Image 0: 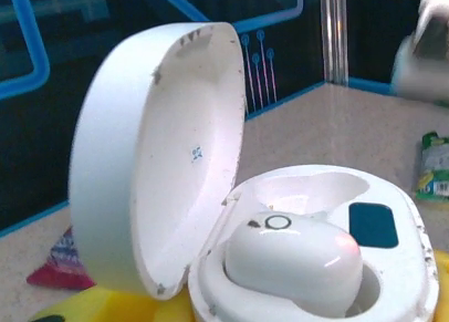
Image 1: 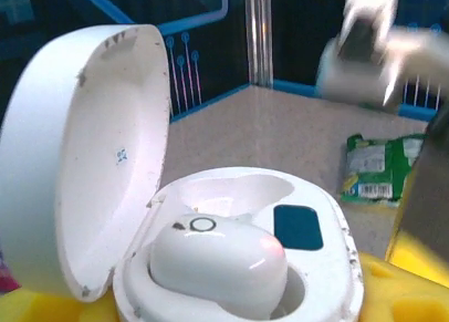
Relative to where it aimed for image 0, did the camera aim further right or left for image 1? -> Right.
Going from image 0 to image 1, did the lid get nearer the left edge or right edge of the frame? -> Left edge.
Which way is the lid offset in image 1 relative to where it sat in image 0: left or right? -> Left.
